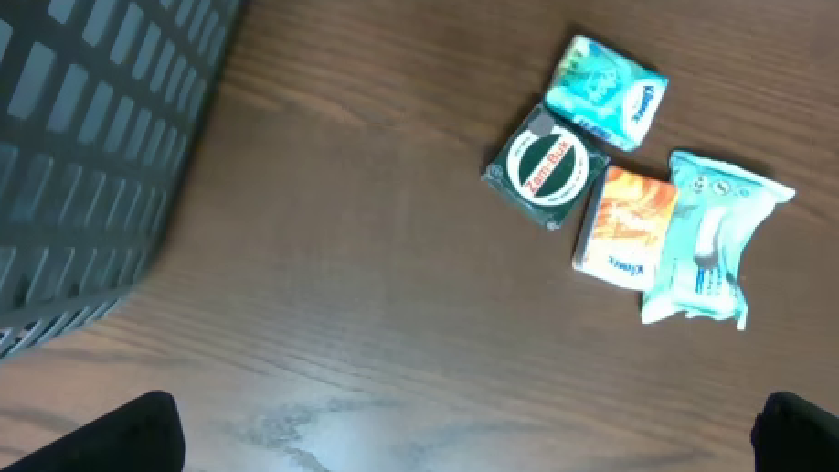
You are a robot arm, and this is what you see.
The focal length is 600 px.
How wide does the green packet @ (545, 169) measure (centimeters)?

approx. 6.2 centimeters

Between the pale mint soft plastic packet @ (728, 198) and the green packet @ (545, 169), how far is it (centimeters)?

approx. 12.5 centimeters

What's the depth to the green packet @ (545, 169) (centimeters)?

approx. 40.3 centimeters

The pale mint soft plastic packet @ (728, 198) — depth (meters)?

approx. 0.400 meters

